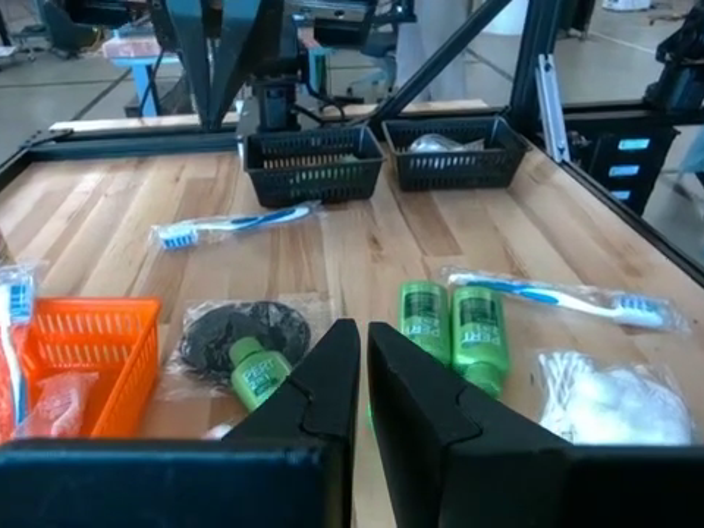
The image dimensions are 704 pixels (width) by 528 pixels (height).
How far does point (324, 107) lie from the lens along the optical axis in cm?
75.1

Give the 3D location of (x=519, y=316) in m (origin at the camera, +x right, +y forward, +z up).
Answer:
(0.134, 0.389, -0.042)

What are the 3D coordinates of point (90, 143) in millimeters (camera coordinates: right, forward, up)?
(-388, 675, 179)

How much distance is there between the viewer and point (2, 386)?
26.6 cm

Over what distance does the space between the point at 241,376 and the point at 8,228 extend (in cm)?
39.3

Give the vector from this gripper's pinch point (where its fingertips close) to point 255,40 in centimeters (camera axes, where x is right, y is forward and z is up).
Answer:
(-5.9, 16.5, 15.1)

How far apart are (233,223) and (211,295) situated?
112 millimetres

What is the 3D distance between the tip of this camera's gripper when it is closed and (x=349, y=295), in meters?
0.301

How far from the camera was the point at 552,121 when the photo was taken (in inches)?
25.69

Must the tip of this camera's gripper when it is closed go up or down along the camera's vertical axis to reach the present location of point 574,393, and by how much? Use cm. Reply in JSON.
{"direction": "down", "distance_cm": 5.9}

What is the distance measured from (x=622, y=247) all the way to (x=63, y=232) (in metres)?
0.576

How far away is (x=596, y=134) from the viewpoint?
28.85 inches

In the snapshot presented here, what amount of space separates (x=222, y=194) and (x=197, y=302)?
0.206 meters

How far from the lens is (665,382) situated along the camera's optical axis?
1.090 feet

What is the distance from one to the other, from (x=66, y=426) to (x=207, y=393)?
9.0cm

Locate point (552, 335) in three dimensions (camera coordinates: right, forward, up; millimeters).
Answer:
(152, 372, -54)

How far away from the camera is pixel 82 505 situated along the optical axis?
34 mm

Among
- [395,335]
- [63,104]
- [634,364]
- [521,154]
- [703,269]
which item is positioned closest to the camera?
[395,335]

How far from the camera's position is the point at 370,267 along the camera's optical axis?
444 mm

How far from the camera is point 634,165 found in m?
0.758

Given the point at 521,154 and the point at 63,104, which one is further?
the point at 63,104

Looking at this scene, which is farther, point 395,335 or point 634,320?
point 634,320

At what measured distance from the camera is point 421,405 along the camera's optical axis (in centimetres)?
6.8

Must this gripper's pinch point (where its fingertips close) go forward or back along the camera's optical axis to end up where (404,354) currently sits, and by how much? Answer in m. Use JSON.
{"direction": "back", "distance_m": 0.023}

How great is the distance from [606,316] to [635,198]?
1.655 feet

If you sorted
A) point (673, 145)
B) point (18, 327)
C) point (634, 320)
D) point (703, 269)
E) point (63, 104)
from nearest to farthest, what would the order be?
point (18, 327)
point (634, 320)
point (703, 269)
point (673, 145)
point (63, 104)

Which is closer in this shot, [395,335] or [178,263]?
[395,335]
